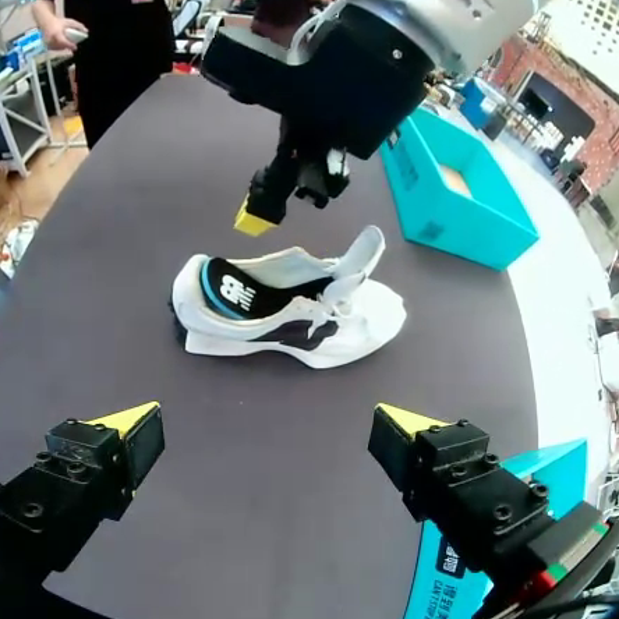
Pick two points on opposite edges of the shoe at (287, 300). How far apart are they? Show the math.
Physical size ≈ 12.3 cm
Endpoints: (279, 252), (297, 357)
Size in the image = √((297 - 279)² + (357 - 252)²) = 107 px
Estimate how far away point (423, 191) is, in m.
0.435
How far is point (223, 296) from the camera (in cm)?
27.3
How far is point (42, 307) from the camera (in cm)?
32.2
